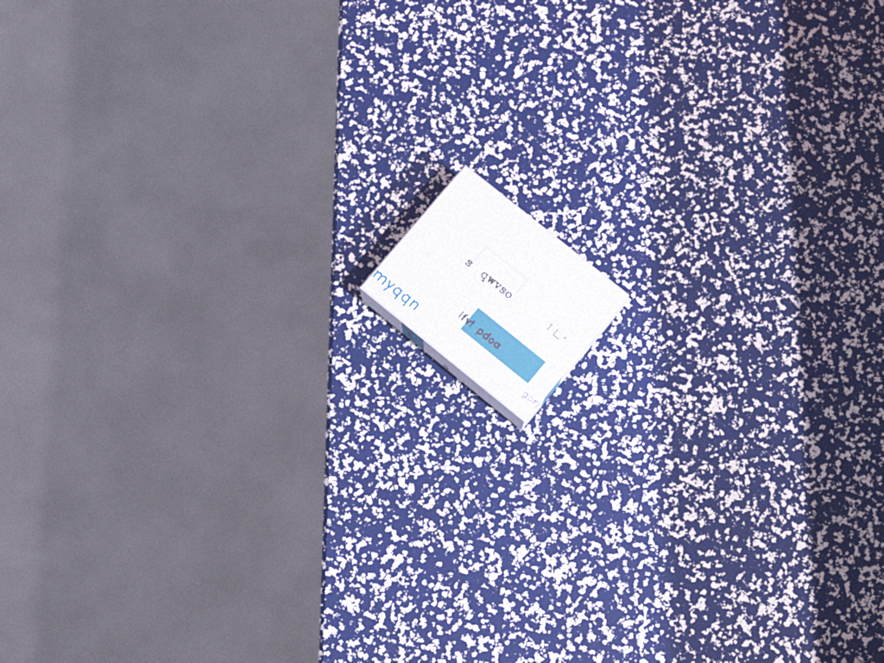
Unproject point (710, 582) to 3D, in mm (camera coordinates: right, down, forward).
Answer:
(112, 104, 681)

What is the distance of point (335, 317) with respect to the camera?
704 millimetres

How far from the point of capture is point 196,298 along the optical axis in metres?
1.40

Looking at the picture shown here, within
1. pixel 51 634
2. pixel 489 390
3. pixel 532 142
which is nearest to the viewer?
pixel 489 390

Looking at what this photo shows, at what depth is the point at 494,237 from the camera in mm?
684

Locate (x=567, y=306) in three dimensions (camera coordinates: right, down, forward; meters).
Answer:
(0.052, -0.011, 0.678)

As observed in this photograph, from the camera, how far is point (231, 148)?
1426 mm

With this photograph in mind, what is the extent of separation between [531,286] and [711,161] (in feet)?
0.34

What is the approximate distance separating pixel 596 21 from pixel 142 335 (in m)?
0.75

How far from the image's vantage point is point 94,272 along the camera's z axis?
1.41 m

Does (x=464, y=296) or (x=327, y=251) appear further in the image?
(x=327, y=251)

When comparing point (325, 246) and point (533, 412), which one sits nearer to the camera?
point (533, 412)

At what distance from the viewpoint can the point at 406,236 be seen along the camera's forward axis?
26.92 inches

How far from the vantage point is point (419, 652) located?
675mm

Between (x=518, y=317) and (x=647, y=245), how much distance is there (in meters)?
0.07

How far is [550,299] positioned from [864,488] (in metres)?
0.15

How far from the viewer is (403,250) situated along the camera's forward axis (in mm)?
683
